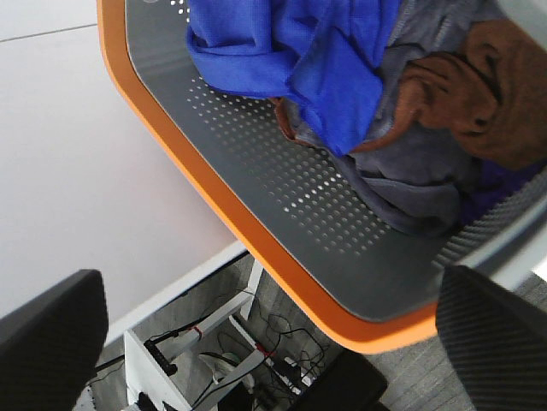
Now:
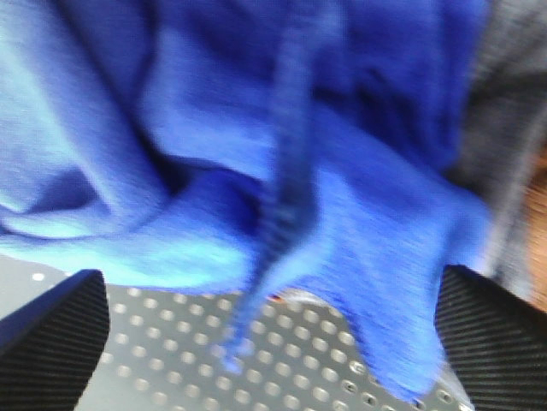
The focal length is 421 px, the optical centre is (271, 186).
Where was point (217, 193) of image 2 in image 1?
[290, 54]
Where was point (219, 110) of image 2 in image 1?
[301, 23]
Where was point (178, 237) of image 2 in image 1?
[272, 64]
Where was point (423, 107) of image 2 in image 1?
[370, 42]
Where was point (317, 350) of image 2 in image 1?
[302, 164]
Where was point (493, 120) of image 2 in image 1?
[393, 54]
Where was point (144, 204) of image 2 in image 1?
[266, 47]
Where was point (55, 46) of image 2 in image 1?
out of view
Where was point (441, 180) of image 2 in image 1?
[370, 70]
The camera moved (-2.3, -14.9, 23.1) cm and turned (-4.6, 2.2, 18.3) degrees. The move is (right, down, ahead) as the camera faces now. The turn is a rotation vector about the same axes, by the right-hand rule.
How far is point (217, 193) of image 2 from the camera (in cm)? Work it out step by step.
Same point in image 1: (290, 54)
Lens distortion: small
Corrected for the turn = (290, 54) rotated by (4.6, -2.2, -18.3) degrees = (225, 20)
Shift in y = 20 - 193 = -173 px
Pixels from centre = 20 - 186 = -166 px
Depth = (focal length · move down - pixels from centre · move ahead) / shift = (421 · (-14.9) - (-166) · 23.1) / (-173) = (-6272.9 - (-3834.6)) / (-173) = -2438.3 / (-173) = 14.1 cm
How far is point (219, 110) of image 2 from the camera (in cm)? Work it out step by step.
Same point in image 1: (301, 23)
Lens distortion: small
Corrected for the turn = (301, 23) rotated by (4.6, -2.2, -18.3) degrees = (226, -15)
Shift in y = -15 - 110 = -125 px
Pixels from centre = -15 - 186 = -201 px
Depth = (focal length · move down - pixels from centre · move ahead) / shift = (421 · (-14.9) - (-201) · 23.1) / (-125) = (-6272.9 - (-4643.1)) / (-125) = -1629.8 / (-125) = 13.0 cm
